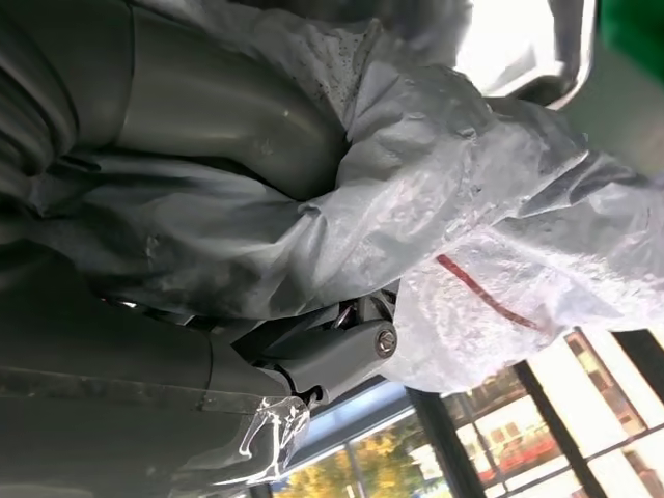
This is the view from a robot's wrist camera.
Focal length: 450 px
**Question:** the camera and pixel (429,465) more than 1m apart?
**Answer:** yep

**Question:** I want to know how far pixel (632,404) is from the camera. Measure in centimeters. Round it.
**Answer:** 252cm

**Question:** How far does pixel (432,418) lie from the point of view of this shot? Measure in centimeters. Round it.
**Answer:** 294cm

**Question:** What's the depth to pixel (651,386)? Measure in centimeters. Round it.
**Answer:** 243cm

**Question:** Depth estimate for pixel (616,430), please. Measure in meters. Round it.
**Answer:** 2.51m

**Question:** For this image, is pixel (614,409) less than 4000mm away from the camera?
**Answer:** yep

